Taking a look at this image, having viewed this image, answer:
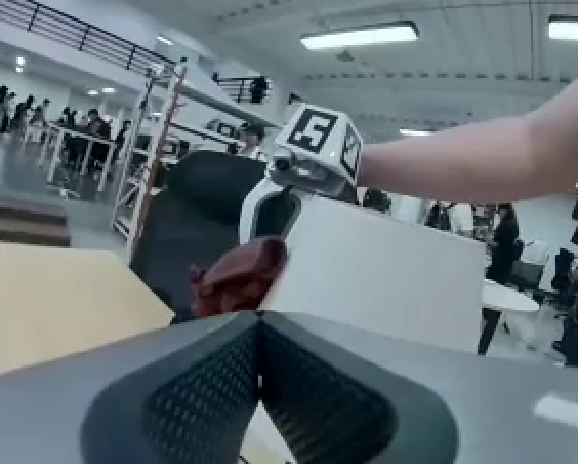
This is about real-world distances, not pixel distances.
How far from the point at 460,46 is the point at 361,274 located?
355.5 centimetres

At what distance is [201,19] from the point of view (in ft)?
10.568

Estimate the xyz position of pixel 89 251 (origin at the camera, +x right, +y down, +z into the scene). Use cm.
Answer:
(-61.2, 8.4, 86.2)

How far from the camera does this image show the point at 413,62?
3328 mm

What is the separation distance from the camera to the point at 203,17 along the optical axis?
3.220 meters

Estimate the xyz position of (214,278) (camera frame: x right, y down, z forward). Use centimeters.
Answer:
(-6.5, 4.2, 27.3)

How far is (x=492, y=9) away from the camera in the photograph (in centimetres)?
192.8

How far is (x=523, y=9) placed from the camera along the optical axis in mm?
1787

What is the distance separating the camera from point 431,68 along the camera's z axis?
338.2 cm

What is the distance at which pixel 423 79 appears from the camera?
363.5 centimetres

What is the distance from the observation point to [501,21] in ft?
6.737

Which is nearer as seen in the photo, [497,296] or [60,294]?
[60,294]

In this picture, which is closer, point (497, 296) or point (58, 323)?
point (58, 323)

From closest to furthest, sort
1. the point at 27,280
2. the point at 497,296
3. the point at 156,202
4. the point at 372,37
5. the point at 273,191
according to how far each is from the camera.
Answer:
the point at 273,191 < the point at 27,280 < the point at 156,202 < the point at 497,296 < the point at 372,37

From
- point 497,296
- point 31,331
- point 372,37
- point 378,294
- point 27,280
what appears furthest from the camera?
point 372,37

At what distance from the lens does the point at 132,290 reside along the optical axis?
0.748 metres

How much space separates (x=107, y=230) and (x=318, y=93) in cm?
358.4

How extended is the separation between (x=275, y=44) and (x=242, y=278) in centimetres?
423.7

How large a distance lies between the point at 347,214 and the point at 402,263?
0.052m

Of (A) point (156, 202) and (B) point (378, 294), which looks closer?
(B) point (378, 294)

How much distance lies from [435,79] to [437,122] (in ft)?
3.329

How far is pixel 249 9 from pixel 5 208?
3287mm

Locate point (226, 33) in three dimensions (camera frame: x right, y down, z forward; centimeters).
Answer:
(-73.8, -239.0, 320.6)
